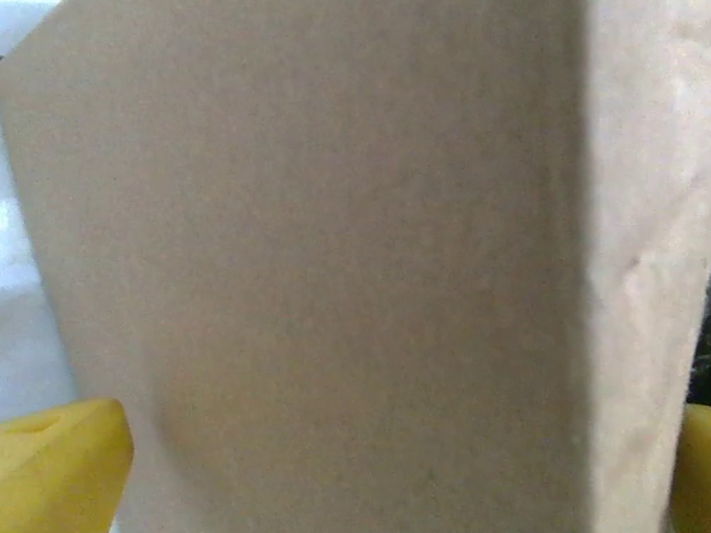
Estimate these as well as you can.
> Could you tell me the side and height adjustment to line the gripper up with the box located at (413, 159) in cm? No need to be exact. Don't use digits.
Zero centimetres to the right; five centimetres up.
